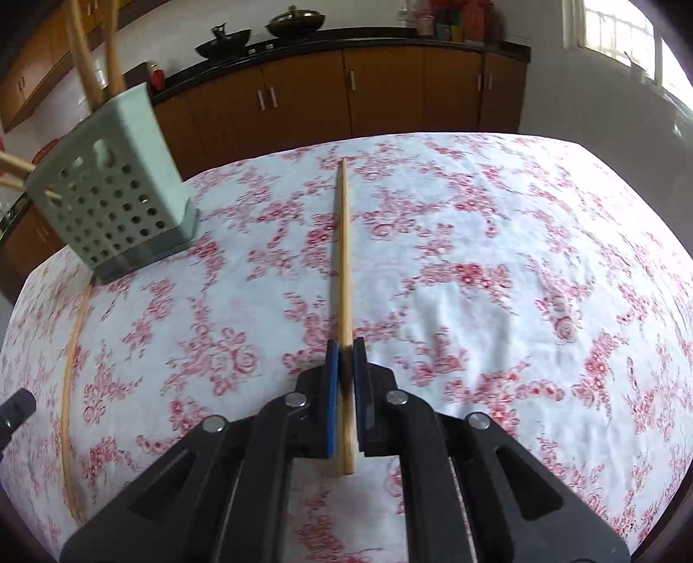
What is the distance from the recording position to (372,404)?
78 millimetres

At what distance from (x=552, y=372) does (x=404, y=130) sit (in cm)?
144.9

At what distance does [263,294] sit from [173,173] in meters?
0.137

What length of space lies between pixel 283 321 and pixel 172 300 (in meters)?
0.090

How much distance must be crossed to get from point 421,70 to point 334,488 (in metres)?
1.495

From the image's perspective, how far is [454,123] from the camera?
1.235m

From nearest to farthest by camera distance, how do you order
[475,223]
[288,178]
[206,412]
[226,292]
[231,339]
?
[206,412] < [231,339] < [226,292] < [475,223] < [288,178]

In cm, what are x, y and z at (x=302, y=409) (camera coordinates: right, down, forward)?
(-1.3, 4.0, 7.6)

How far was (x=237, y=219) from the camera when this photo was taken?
211 mm

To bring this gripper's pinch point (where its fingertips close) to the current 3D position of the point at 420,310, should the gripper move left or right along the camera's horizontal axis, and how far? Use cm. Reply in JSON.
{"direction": "right", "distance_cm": 4.0}

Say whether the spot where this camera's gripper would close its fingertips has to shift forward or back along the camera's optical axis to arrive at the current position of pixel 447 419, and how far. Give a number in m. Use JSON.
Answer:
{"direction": "back", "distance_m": 0.056}

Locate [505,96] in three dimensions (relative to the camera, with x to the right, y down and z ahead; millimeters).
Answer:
(962, -1120, 1090)

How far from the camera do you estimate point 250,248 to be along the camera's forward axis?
0.185 metres

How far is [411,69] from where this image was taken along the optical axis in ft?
3.172

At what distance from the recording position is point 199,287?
16.6cm

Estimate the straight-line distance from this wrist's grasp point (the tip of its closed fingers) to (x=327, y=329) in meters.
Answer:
0.018

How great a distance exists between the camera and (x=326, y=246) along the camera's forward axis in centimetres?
17.8

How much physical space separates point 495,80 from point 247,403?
5.771ft

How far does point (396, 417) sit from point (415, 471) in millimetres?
23

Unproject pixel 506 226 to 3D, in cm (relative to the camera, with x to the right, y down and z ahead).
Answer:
(12.6, -4.4, 17.8)

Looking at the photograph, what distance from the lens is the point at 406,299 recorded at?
0.477 feet

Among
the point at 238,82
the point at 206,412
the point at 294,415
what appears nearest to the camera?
the point at 294,415

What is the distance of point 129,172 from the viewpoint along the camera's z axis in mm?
128

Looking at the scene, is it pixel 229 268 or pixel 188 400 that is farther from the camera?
pixel 229 268

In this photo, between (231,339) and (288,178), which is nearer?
(231,339)

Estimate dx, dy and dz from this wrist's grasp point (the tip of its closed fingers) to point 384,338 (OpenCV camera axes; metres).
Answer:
(0.019, -0.008, 0.003)

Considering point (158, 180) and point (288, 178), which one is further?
point (288, 178)
